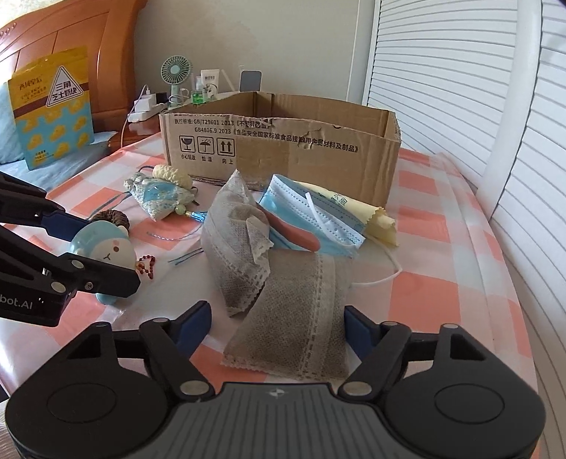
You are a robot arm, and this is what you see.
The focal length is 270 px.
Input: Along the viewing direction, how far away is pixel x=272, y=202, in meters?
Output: 0.207 m
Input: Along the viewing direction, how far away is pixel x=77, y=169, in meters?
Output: 0.549 m
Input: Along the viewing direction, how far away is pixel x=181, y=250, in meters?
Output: 0.205 m
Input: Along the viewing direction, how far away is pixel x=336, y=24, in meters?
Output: 0.816 m
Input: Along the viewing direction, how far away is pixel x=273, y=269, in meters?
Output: 0.149 m
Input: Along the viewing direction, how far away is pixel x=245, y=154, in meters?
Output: 0.267 m
